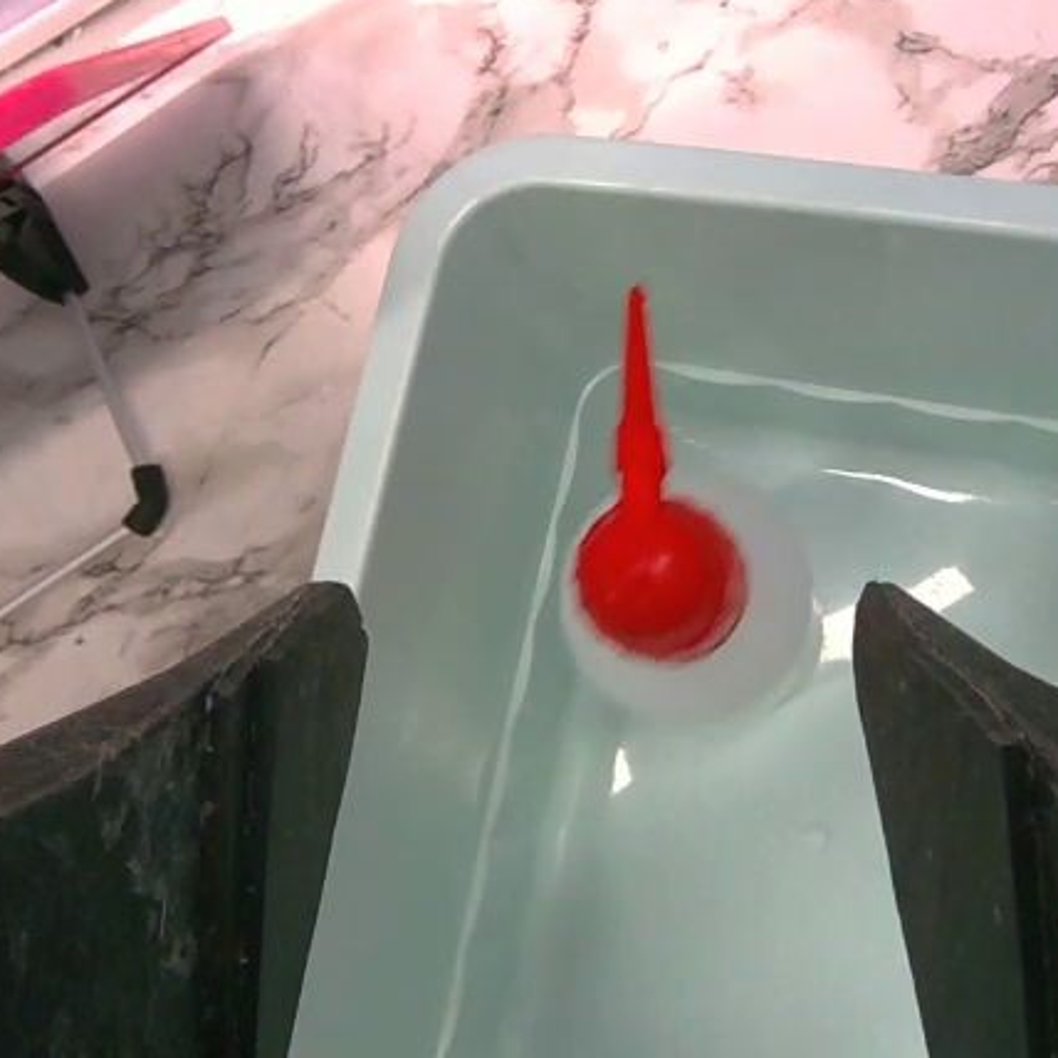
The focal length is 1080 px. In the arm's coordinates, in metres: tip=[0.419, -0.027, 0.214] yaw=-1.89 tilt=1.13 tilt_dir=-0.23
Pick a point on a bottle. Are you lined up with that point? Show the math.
Bottle: pixel (690, 606)
Spot straight below the gripper: (671, 643)
Offset right in the picture ≈ 0.004 m
Offset up in the picture ≈ 0.007 m
Picture right, in the arm's axes = (cos(yaw), sin(yaw)) = (cos(-1.89), sin(-1.89)) = (-0.314, -0.949)
Picture up, in the arm's axes = (-sin(yaw), cos(yaw)) = (0.949, -0.314)
Move = offset right × picture right + offset up × picture up = 0.004 × (-0.314, -0.949) + 0.007 × (0.949, -0.314) = (0.005, -0.006) m
Target = tip + move = (0.419, -0.027) + (0.005, -0.006) = (0.424, -0.033) m
Length of the move = √(0.005² + (-0.006)²) = 0.008 m
Lined up (within 0.02 m)? 0.008 < 0.02, so yes
